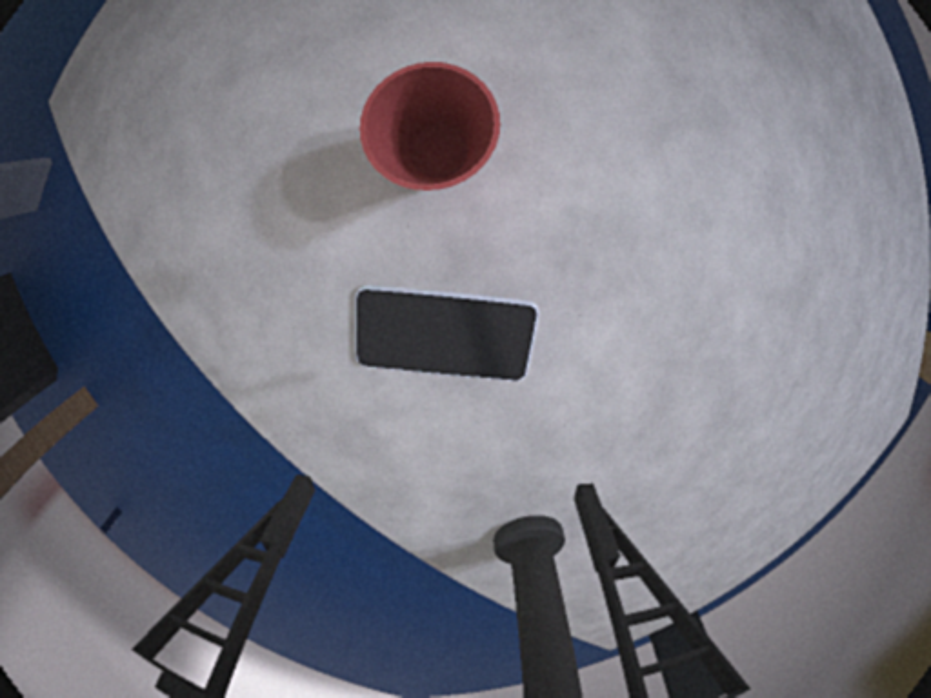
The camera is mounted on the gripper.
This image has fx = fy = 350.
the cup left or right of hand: left
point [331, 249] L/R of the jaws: left
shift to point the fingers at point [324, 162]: left 101 mm; up 141 mm
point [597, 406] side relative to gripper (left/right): right
